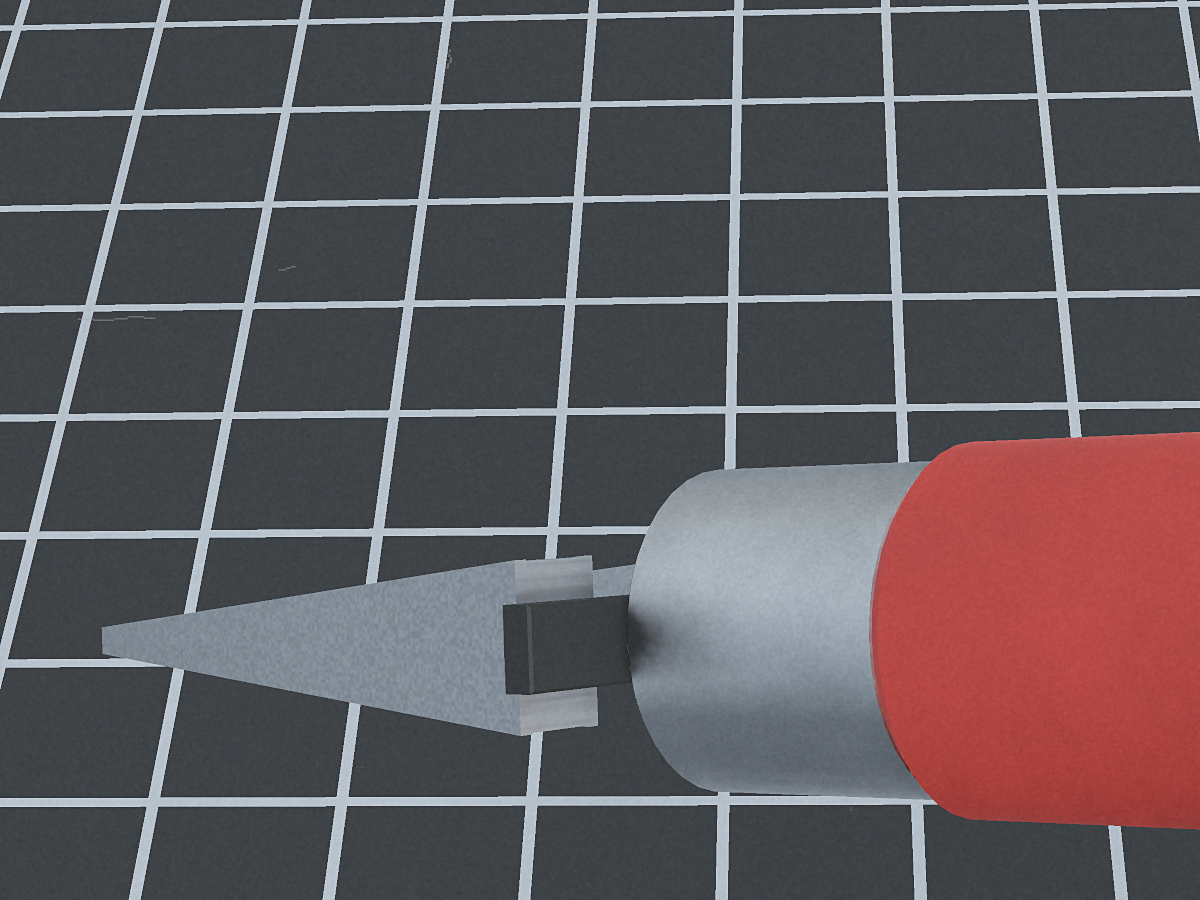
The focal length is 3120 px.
[request] Pick the nearer of the spot at (472, 583) and the spot at (267, 721).
[reply] spot at (472, 583)
[request] From the camera's point of view, how much farther is the spot at (805, 83) than the spot at (165, 608)? In inches, please. Just the number.
[reply] 6.6
[request] Not the pixel distance, the real one: how far is the spot at (698, 601) from the spot at (267, 721)? In inches, please. Just the number.
[reply] 15.2
[request] How far from the camera would you say the spot at (1137, 477) is? In inches, please. Just the number.
[reply] 18.6
[request] What is the direct line distance between the spot at (1137, 477) and the spot at (805, 83)? In inches, please. Just the number.
[reply] 24.6
